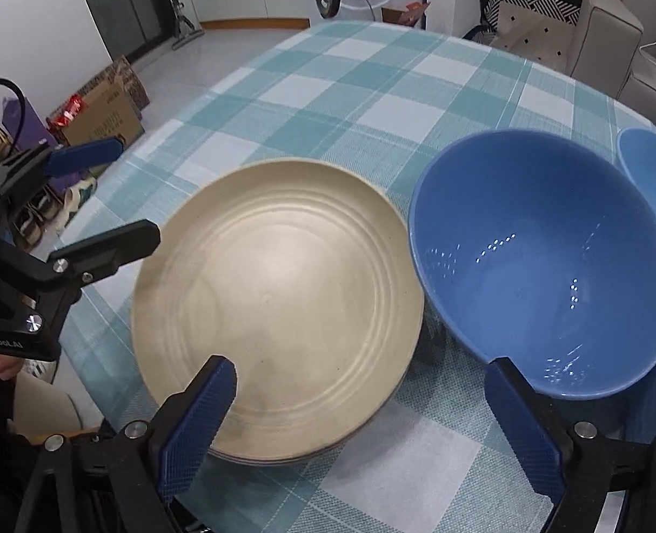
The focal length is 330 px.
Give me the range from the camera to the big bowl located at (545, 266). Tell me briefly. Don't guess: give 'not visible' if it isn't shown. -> Around 20.0 centimeters.
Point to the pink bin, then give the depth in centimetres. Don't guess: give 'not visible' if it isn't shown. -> not visible
